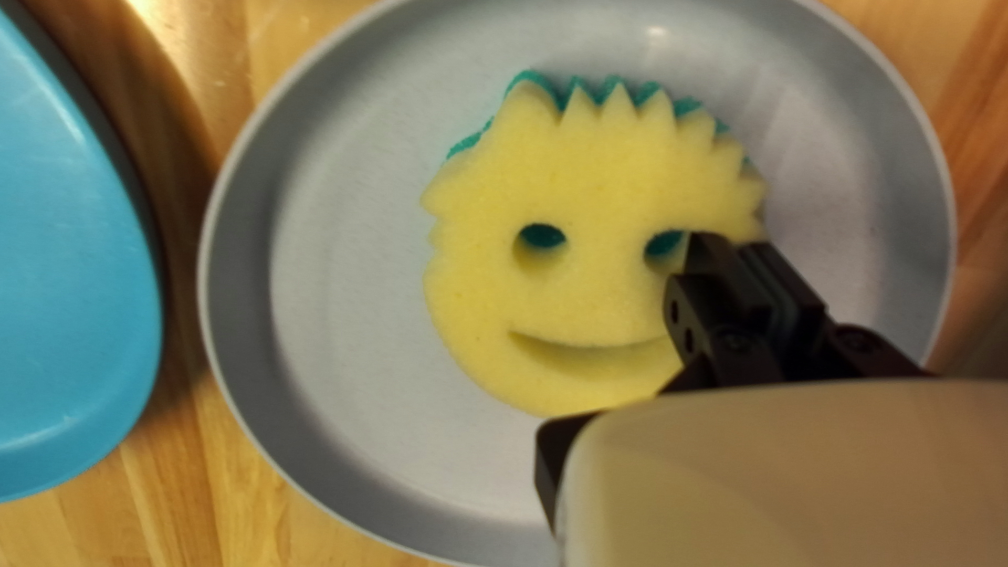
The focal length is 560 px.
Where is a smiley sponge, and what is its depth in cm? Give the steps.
Pixel: (568, 196)
Edge pixels: (483, 388), (668, 97)
Span in pixels = √((668 - 483)² + (388 - 97)²) = 345 px
Actual span ≈ 9.5 cm
Depth = focal length · actual span / span in pixels = 560 · 9.5 / 345 = 15.4 cm
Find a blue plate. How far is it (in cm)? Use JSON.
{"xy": [79, 278], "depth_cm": 19.5}
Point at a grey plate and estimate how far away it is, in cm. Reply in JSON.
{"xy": [376, 426], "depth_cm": 23.6}
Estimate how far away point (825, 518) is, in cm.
6.2
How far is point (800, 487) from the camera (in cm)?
6.5
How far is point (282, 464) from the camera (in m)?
0.216
